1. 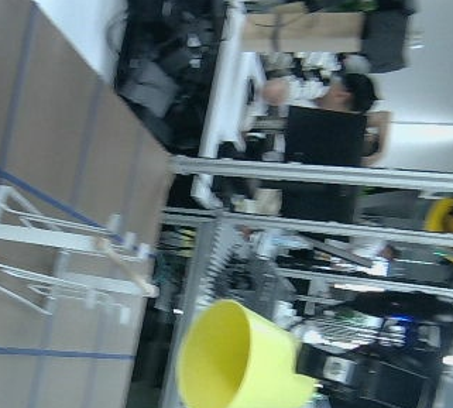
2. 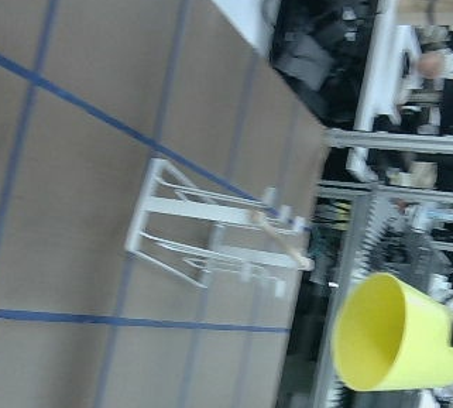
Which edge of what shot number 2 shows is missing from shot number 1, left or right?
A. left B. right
A

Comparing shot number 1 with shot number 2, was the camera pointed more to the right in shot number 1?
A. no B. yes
B

